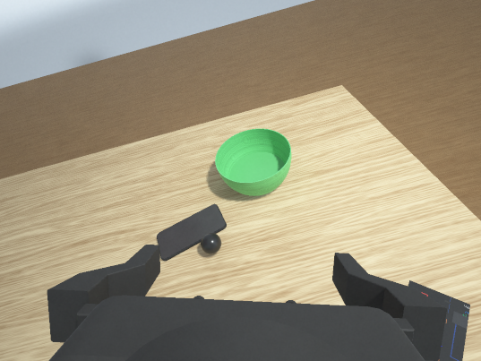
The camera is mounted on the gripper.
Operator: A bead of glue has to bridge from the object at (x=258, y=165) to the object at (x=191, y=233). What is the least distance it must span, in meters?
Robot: 0.050 m
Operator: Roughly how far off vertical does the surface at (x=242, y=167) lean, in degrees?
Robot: 90°
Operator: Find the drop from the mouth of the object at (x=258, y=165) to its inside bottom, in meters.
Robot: 0.066 m
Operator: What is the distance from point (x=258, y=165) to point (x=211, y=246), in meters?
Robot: 0.237 m
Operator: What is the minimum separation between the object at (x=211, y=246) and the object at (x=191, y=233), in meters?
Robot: 0.010 m
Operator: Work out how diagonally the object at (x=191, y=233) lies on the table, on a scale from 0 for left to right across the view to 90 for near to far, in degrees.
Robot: 25°
